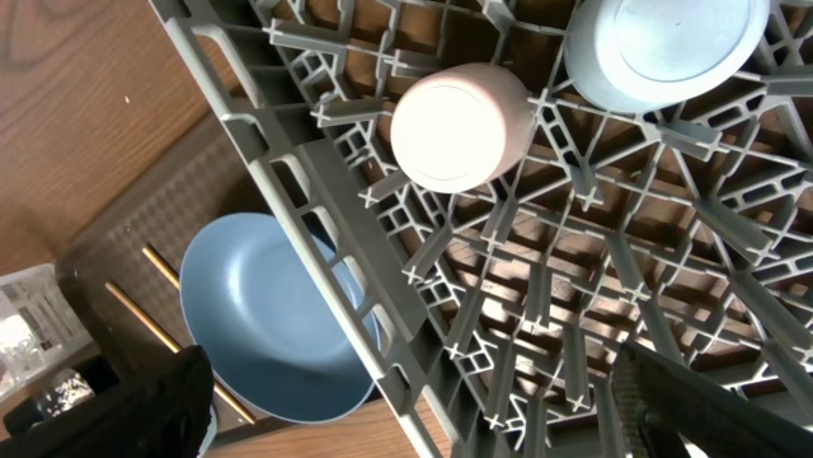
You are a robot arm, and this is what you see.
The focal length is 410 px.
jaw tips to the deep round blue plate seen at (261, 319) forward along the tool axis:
27 centimetres
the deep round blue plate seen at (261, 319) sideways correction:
left 15 centimetres
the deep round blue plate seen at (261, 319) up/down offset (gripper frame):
down 19 centimetres
